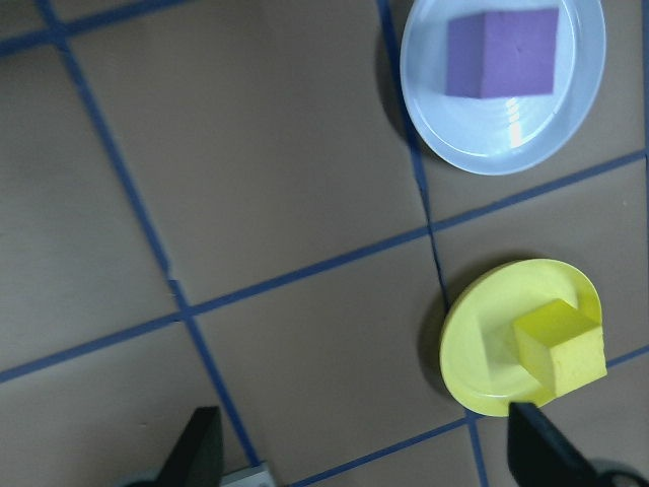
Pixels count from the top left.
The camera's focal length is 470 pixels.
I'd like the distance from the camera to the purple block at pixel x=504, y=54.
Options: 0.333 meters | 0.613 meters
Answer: 0.333 meters
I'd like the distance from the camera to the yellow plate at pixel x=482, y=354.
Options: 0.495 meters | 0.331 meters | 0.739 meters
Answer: 0.495 meters
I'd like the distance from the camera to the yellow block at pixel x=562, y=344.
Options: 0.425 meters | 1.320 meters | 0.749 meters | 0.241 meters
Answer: 0.425 meters
